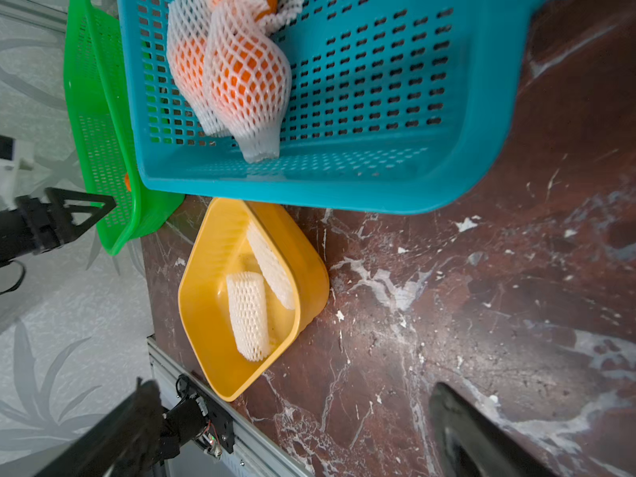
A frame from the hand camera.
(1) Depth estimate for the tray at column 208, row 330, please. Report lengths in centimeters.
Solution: 38.5 cm.
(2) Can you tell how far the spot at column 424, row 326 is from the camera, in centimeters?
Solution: 23.2 cm.
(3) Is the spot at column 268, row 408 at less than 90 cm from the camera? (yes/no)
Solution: Yes.
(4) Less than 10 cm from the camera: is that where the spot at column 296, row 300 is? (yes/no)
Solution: No.
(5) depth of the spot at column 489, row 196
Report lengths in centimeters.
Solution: 19.3 cm.
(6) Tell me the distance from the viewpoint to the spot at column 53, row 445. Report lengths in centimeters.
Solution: 56.8 cm.
